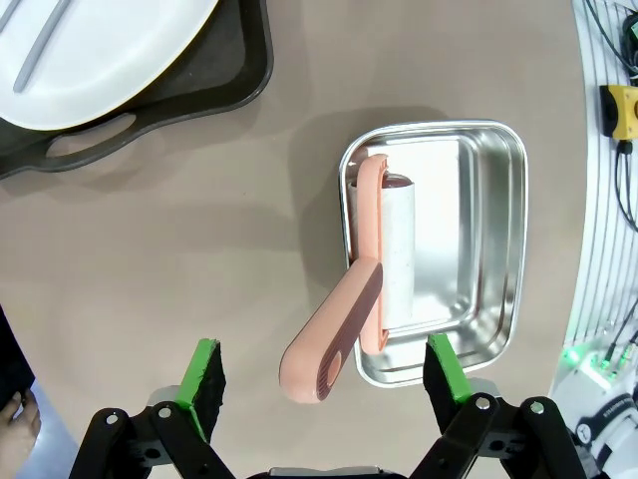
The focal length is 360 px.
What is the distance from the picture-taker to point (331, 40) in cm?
22.6

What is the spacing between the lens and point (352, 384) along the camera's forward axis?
31.9 centimetres

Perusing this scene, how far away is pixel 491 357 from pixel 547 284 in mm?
113

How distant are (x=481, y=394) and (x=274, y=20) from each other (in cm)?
25.0

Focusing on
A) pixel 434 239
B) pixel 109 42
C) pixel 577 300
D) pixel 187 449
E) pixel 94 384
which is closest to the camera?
pixel 187 449

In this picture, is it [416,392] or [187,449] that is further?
[416,392]

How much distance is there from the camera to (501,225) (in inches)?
9.67

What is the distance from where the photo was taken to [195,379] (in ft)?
0.360

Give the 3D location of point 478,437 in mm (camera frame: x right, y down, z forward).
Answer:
(41, 49, 77)

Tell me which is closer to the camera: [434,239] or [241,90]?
[241,90]

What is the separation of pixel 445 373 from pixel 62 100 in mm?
283

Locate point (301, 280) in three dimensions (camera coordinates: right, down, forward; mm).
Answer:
(-13, 28, 282)

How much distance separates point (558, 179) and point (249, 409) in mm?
358

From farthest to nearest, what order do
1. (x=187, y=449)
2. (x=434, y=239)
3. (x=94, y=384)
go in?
(x=94, y=384) → (x=434, y=239) → (x=187, y=449)

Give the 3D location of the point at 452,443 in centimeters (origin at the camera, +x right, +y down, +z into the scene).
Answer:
(3.3, 4.9, 7.6)

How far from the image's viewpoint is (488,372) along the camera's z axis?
1.086 feet

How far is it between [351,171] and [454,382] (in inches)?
5.91

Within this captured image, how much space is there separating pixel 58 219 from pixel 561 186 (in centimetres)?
44.0

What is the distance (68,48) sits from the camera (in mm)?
192

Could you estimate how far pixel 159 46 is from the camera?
19.5 cm

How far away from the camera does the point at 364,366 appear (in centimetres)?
24.9

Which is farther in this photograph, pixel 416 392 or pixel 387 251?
pixel 416 392

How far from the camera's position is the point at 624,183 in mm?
431
